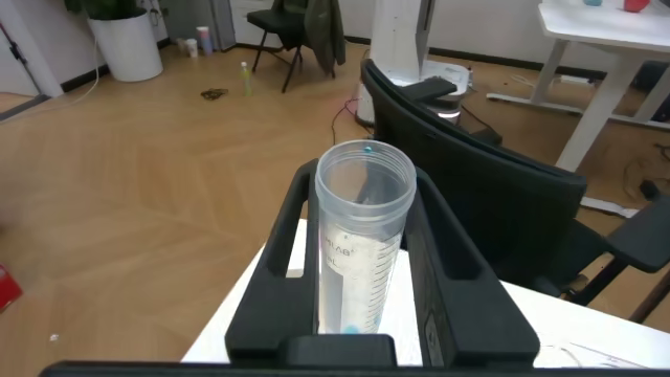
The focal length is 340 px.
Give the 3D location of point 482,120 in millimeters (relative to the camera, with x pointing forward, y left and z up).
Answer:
(2044, -928, 401)

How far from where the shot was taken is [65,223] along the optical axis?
1363mm

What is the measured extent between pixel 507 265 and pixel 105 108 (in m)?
2.324

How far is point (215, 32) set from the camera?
2.671 meters

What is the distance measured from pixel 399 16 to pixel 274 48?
1439 millimetres

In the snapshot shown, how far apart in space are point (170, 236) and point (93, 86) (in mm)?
1610

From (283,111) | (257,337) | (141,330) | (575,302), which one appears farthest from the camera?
(283,111)

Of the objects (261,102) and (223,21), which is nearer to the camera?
(261,102)

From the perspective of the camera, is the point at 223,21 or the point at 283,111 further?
the point at 223,21

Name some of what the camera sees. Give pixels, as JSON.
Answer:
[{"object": "clear test tube", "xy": [359, 236]}]

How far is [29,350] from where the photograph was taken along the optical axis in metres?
0.994

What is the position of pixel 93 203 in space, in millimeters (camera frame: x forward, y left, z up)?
(1450, 1019, -72)

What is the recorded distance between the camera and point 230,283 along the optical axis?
1178mm

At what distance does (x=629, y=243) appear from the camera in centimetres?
48.8

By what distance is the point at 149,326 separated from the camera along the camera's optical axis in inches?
41.44

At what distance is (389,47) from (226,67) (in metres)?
1.368

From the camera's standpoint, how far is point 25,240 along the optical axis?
4.246ft

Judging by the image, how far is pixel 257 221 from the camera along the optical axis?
140.1 centimetres
